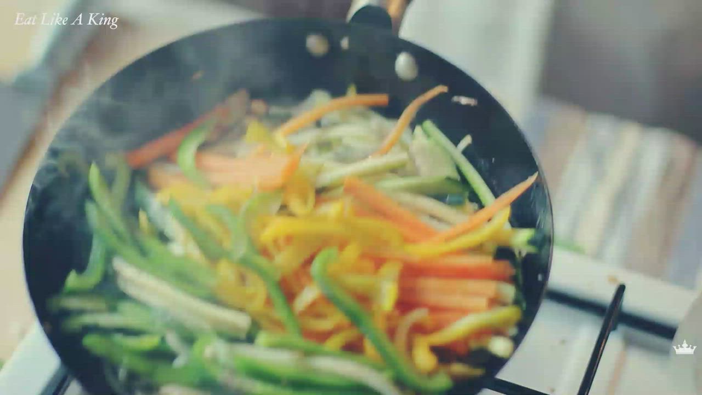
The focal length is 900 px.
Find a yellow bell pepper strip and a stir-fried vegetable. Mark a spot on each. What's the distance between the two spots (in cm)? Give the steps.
Yellow bell pepper strip: at (333, 230), depth: about 47.1 cm
Stir-fried vegetable: at (371, 329), depth: about 44.8 cm
Offset across the image: about 5.2 cm
Depth offset = 47.1 - 44.8 = 2.3 cm
Distance = sqrt(offset across the image^2 + depth offset^2) = sqrt(5.2^2 + 2.3^2) = 5.7 cm
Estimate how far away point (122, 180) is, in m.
0.515
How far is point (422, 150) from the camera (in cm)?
55.1
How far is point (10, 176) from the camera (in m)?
0.561
